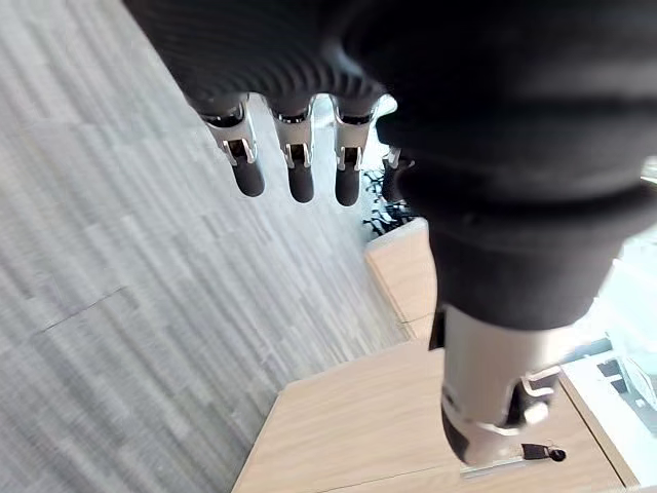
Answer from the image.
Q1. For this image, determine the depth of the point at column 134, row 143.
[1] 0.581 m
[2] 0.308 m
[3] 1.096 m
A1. [3] 1.096 m

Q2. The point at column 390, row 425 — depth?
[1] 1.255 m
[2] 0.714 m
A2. [2] 0.714 m

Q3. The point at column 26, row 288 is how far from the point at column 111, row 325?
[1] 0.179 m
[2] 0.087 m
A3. [1] 0.179 m

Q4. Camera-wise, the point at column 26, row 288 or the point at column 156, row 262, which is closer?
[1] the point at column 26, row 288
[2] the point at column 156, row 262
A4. [1] the point at column 26, row 288

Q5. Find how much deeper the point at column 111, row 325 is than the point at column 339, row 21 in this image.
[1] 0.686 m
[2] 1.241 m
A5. [1] 0.686 m

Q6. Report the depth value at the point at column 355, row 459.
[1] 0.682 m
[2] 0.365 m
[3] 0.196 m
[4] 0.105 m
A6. [1] 0.682 m

